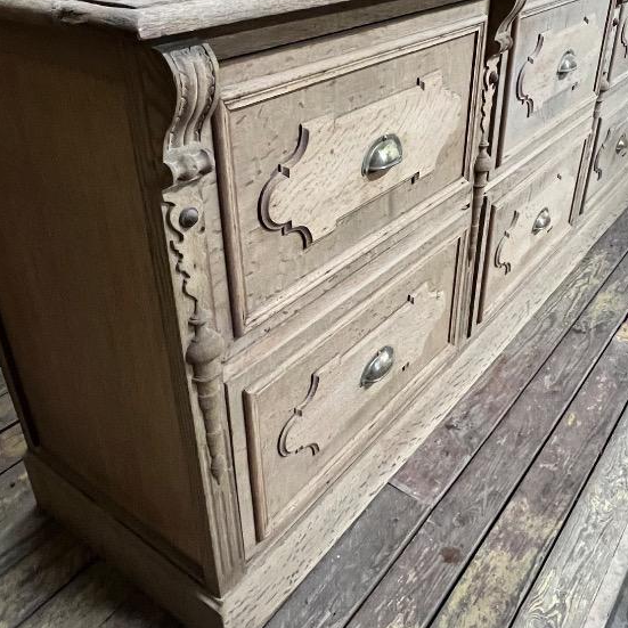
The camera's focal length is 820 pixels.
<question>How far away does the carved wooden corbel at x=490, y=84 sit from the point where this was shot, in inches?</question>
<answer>49.5 inches</answer>
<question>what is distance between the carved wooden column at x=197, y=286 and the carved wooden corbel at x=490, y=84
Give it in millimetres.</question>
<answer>633 millimetres</answer>
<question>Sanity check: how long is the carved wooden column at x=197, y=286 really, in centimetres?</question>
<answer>53.7 centimetres</answer>
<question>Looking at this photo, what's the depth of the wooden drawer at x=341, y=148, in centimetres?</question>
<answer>96.0 centimetres</answer>
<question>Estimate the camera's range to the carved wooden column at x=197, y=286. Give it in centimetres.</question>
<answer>83.6 centimetres</answer>
